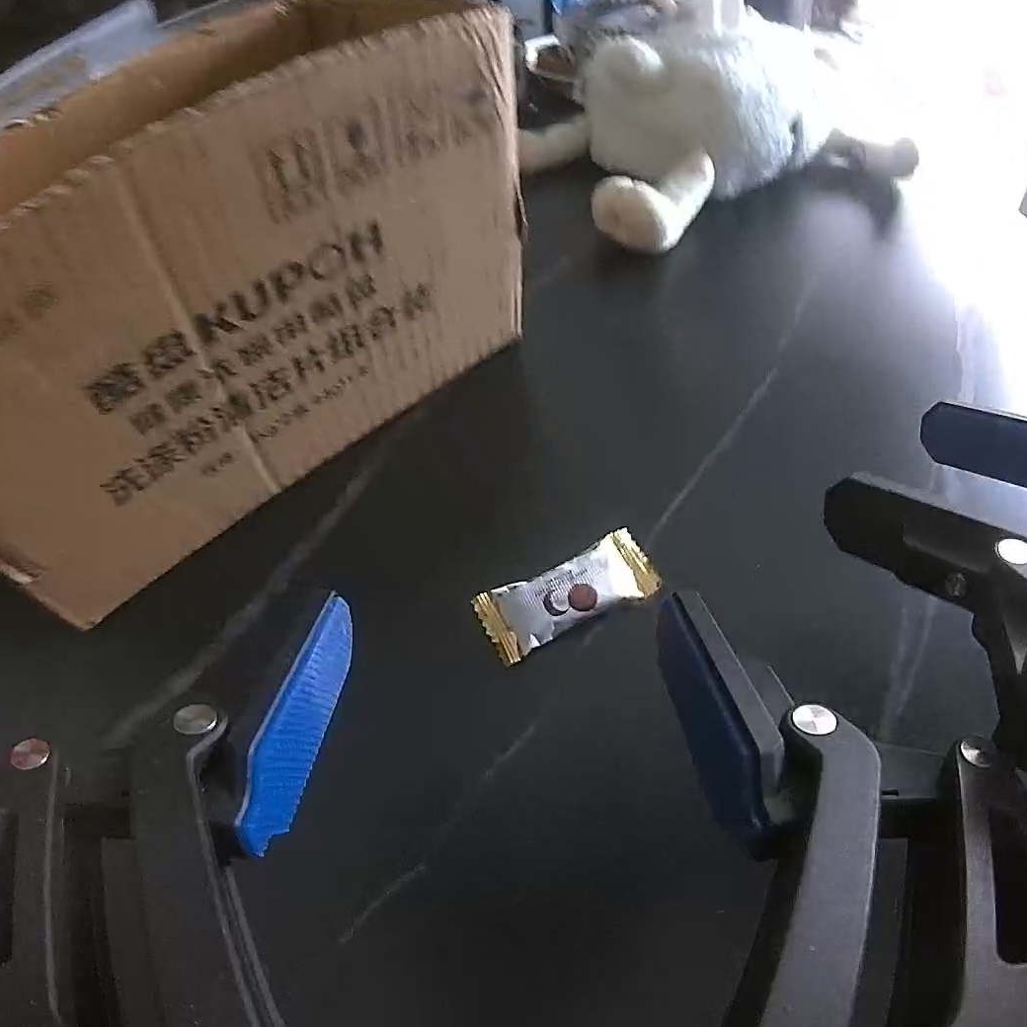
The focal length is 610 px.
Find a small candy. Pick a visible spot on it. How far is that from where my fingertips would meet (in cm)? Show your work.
Where the fingertips would meet: at (502, 605), depth ≈ 13.1 cm
Small candy: at (523, 615), depth ≈ 18.7 cm
Forward = object depth - fingertip depth = 18.7 - 13.1 = 5.6 cm
Right of the fingertips ≈ 0.7 cm
Down from the fingertips ≈ 1.8 cm
Total distance = √(forward² + right² + down²) = √(5.6² + 0.7² + 1.8²) = 5.9 cm
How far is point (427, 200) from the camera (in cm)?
18.6
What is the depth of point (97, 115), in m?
0.19
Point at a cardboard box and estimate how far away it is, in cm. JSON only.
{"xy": [190, 281], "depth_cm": 14.7}
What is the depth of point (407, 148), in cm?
16.7
